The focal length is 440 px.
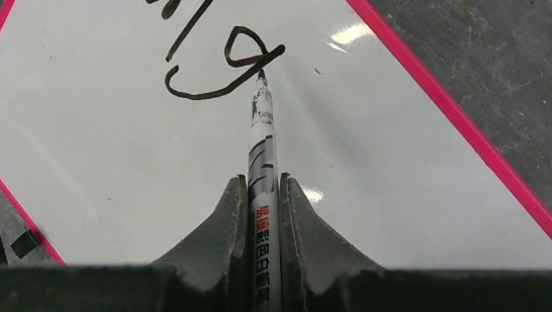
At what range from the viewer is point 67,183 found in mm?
277

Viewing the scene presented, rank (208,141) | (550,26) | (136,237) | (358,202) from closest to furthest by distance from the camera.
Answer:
(358,202) → (208,141) → (136,237) → (550,26)

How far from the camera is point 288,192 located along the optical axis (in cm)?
12.4

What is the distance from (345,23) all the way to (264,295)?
121 millimetres

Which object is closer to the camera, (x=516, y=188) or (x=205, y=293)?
(x=205, y=293)

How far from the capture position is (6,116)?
0.29m

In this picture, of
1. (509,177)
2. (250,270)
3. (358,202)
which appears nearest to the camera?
(250,270)

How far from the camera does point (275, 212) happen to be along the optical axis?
4.78 inches

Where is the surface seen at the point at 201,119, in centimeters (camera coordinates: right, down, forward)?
(-3.8, -1.8, 22.0)

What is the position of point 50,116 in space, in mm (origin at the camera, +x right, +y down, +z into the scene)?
(-139, -24, 266)

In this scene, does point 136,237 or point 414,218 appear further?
point 136,237

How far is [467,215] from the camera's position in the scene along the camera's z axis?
184mm

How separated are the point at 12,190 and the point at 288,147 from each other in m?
0.23

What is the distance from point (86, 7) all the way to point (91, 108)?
56mm

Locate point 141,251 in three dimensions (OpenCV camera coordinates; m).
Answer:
(-0.082, 0.058, 0.267)

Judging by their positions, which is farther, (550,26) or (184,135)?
(550,26)

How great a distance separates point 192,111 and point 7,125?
155 mm

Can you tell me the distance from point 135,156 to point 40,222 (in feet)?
0.39

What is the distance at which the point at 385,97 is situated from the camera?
0.599ft

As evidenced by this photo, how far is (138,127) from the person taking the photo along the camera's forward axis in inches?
9.33

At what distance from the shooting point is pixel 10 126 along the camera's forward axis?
0.947ft

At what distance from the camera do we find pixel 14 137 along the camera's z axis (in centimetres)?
29.1
